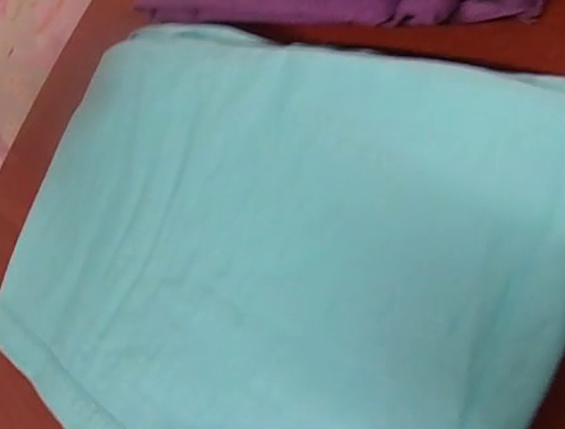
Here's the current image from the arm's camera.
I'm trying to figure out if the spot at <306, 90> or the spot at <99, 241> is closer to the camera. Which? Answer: The spot at <306, 90> is nearer the lens.
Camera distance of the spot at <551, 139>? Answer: Its depth is about 15.2 centimetres.
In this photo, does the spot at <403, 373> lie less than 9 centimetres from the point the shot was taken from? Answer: no
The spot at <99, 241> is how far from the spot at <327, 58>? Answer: Estimated: 16.7 centimetres.
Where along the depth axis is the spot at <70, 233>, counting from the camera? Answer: Somewhere near 31.9 centimetres.
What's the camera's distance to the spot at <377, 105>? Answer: 20.2 centimetres or so.
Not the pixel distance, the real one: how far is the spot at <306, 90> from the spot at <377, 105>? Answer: 3.8 centimetres or so.
